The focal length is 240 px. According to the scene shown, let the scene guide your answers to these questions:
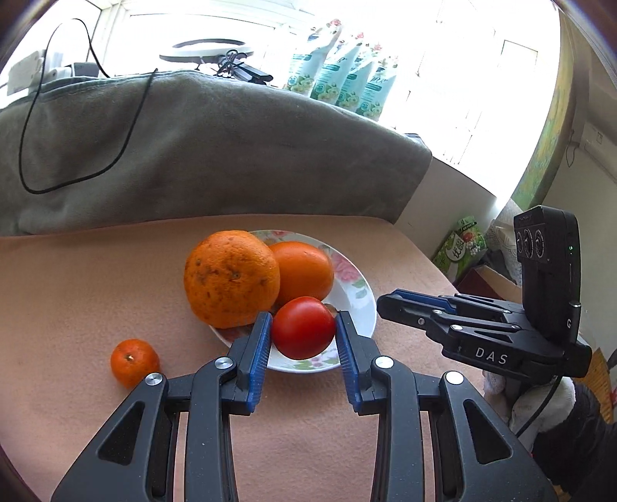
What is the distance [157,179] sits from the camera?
0.21m

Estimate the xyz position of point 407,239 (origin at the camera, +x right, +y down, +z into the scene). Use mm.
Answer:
(212, -36, 453)

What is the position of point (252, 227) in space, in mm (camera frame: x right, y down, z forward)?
(-69, -40, 313)

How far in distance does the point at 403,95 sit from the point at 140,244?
4.886 feet

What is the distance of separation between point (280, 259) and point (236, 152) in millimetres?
140

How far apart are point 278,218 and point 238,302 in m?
0.21

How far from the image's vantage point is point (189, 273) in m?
0.15

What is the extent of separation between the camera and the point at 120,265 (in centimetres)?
20.3

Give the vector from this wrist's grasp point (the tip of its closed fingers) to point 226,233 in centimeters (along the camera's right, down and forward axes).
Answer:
(-5.6, -5.1, 3.2)

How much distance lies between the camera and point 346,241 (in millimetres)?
367

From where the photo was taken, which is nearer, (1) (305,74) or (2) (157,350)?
(2) (157,350)

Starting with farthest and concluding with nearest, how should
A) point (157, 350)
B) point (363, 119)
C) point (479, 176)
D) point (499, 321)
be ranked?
point (479, 176) → point (363, 119) → point (157, 350) → point (499, 321)

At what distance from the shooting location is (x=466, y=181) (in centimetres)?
53.9

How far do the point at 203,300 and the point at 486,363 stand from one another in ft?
0.58

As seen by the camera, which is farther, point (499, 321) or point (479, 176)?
point (479, 176)

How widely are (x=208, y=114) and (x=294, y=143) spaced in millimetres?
115

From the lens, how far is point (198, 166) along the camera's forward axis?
0.754ft

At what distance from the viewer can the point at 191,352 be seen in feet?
0.56

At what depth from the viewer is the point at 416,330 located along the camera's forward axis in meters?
0.26

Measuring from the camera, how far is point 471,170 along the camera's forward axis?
1.53m

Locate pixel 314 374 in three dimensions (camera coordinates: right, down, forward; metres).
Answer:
(0.009, 0.103, 0.191)

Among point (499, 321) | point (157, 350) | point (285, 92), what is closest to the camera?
point (499, 321)

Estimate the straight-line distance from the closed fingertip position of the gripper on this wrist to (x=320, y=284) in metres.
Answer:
0.08

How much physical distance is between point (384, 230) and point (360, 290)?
227 millimetres

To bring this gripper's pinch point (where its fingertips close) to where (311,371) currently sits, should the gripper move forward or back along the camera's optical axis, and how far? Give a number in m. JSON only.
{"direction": "forward", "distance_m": 0.031}

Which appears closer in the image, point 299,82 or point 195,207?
point 195,207

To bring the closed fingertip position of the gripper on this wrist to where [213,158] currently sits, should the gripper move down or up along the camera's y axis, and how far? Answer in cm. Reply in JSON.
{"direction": "up", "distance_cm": 14.4}
